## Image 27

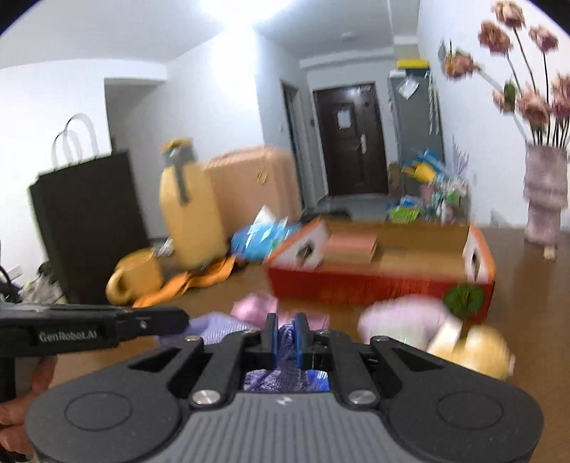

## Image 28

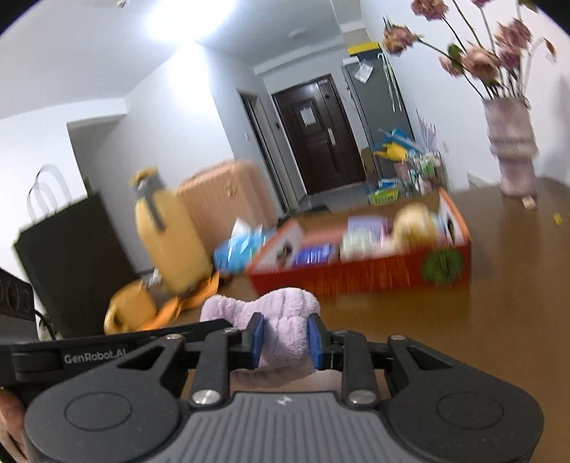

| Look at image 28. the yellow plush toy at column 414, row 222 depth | 28.1 centimetres. |
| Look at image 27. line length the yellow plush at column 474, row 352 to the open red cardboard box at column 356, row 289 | 18.5 centimetres. |
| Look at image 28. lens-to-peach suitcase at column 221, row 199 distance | 66.0 centimetres. |
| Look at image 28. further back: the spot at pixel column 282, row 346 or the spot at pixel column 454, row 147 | The spot at pixel column 454, row 147. |
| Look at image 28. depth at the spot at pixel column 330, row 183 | 476.5 centimetres. |
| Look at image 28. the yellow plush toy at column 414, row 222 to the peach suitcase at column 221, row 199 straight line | 50.6 centimetres. |
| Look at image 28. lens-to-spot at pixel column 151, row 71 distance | 245.7 centimetres. |
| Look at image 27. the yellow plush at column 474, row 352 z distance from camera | 17.3 centimetres. |
